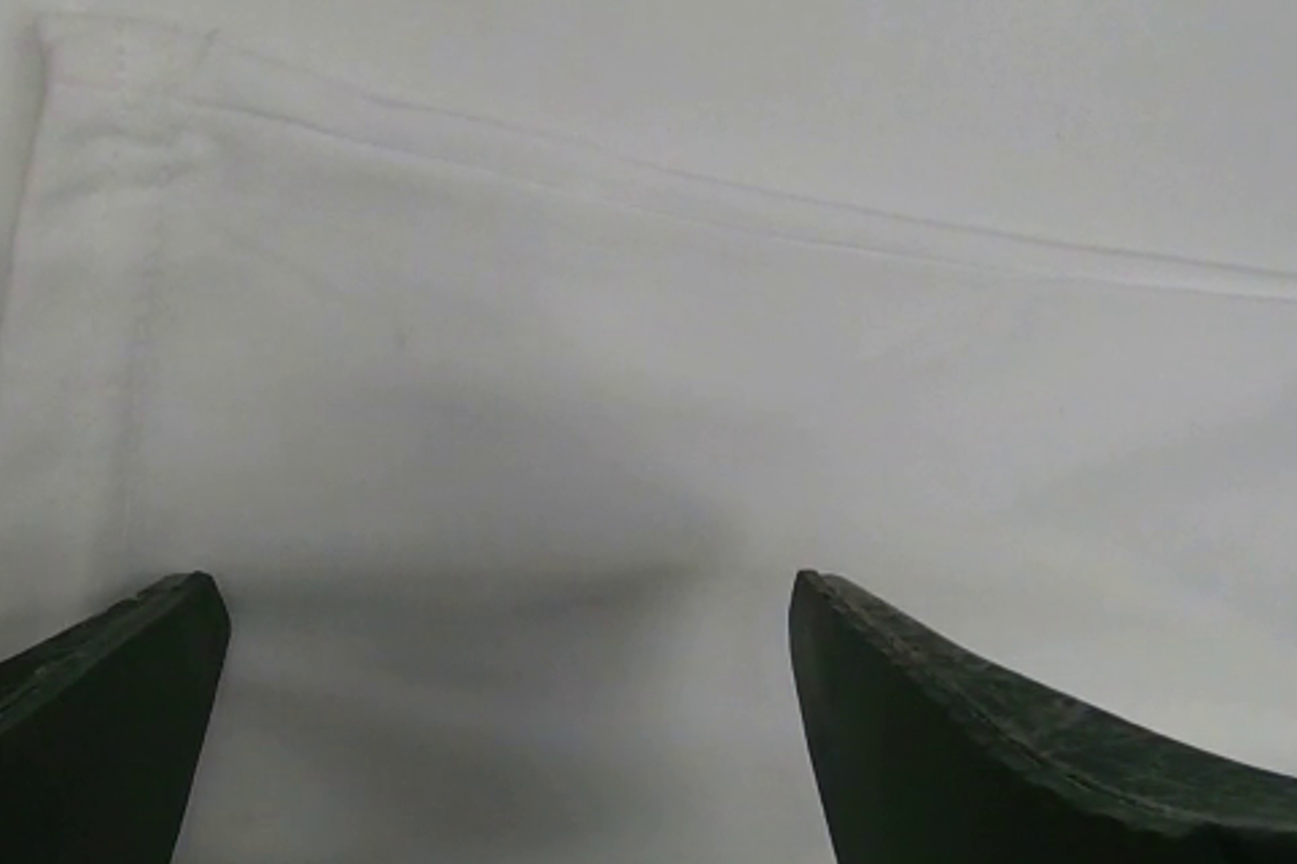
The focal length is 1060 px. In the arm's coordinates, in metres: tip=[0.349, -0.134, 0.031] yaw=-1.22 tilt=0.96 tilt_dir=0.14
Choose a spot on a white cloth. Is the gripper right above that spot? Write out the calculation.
White cloth: at (504, 413)
Going straight down, the gripper lands at: (478, 588)
Offset right in the picture ≈ 0.004 m
Offset up in the picture ≈ 0.027 m
Picture right, in the arm's axes = (cos(yaw), sin(yaw)) = (cos(-1.22), sin(-1.22)) = (0.344, -0.939)
Picture up, in the arm's axes = (-sin(yaw), cos(yaw)) = (0.939, 0.344)
Move = offset right × picture right + offset up × picture up = 0.004 × (0.344, -0.939) + 0.027 × (0.939, 0.344) = (0.027, 0.006) m
Goal = tip + move = (0.349, -0.134) + (0.027, 0.006) = (0.376, -0.128) m
Distance to move = √(0.027² + 0.006²) = 0.028 m
Lined up (within 0.02 m)? 0.028 ≥ 0.02, so no
